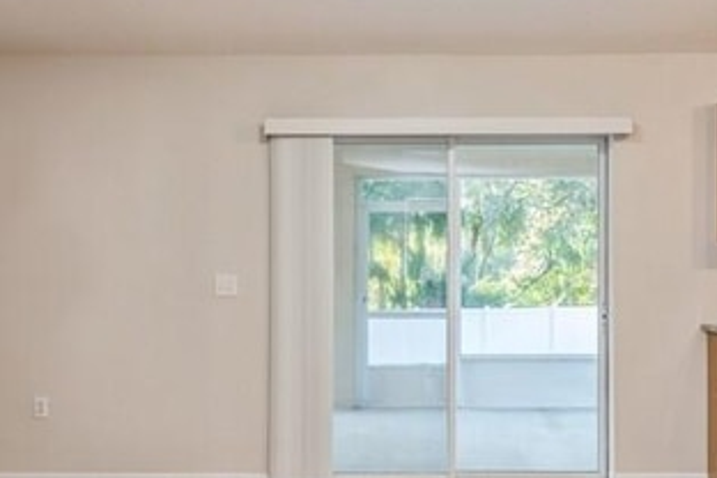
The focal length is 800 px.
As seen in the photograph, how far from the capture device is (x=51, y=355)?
15.4ft

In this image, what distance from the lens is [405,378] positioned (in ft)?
15.2

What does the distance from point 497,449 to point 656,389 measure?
995mm

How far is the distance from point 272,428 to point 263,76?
1990 millimetres

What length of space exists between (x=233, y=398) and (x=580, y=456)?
2.04 meters

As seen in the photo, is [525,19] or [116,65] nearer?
[525,19]

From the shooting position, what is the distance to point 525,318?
4.58m

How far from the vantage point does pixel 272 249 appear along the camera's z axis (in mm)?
4556

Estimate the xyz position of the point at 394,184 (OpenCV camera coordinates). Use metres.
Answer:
(0.22, -0.31, 4.65)

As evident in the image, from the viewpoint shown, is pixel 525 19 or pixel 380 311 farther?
pixel 380 311

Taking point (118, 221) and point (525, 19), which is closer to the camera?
point (525, 19)

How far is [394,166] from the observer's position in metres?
4.65

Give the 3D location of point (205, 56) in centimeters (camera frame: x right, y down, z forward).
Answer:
(-85, -103, 469)

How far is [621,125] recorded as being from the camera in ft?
14.2

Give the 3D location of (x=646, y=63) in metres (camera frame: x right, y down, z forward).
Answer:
(1.64, -0.99, 4.41)

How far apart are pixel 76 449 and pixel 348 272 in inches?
72.1

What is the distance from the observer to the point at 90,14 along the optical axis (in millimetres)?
4073

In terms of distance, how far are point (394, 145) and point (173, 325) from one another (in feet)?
5.32

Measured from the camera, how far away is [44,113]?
15.7 feet

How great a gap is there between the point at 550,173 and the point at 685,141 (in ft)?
2.56

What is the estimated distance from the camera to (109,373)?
4.66 m
